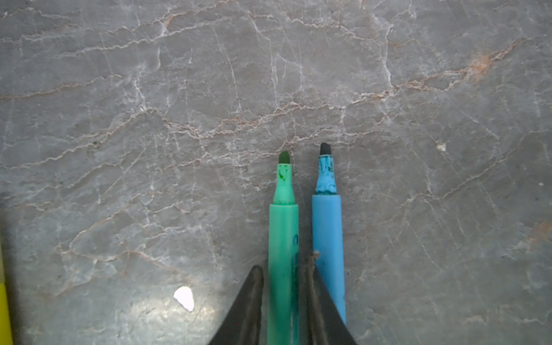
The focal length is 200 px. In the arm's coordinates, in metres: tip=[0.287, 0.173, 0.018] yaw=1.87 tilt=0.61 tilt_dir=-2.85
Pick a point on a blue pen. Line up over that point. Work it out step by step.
Blue pen: pixel (327, 233)
Spot straight below the gripper: (280, 277)
Error right in the picture: about 0.022 m
Error up in the picture: about 0.019 m
Picture right, in the arm's axes = (cos(yaw), sin(yaw)) = (cos(1.87), sin(1.87)) = (-0.295, 0.956)
Picture up, in the arm's axes = (-sin(yaw), cos(yaw)) = (-0.956, -0.295)
Move = error right * picture right + error up * picture up = 0.022 * (-0.295, 0.956) + 0.019 * (-0.956, -0.295) = (-0.025, 0.015) m
Target = tip + move = (0.287, 0.173) + (-0.025, 0.015) = (0.262, 0.188) m
Distance to move = sqrt((-0.025)^2 + 0.015^2) = 0.029 m
Lined up to begin with (within 0.02 m)? 0.029 >= 0.02, so no
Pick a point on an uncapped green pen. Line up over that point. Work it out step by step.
Uncapped green pen: pixel (283, 233)
Spot straight below the gripper: (280, 277)
Error right in the picture: about 0.001 m
Error up in the picture: about 0.021 m
Picture right, in the arm's axes = (cos(yaw), sin(yaw)) = (cos(1.87), sin(1.87)) = (-0.295, 0.956)
Picture up, in the arm's axes = (-sin(yaw), cos(yaw)) = (-0.956, -0.295)
Move = error right * picture right + error up * picture up = 0.001 * (-0.295, 0.956) + 0.021 * (-0.956, -0.295) = (-0.020, -0.005) m
Target = tip + move = (0.287, 0.173) + (-0.020, -0.005) = (0.267, 0.168) m
Distance to move = sqrt((-0.020)^2 + (-0.005)^2) = 0.021 m
Lined up to begin with (within 0.02 m)? 0.021 >= 0.02, so no
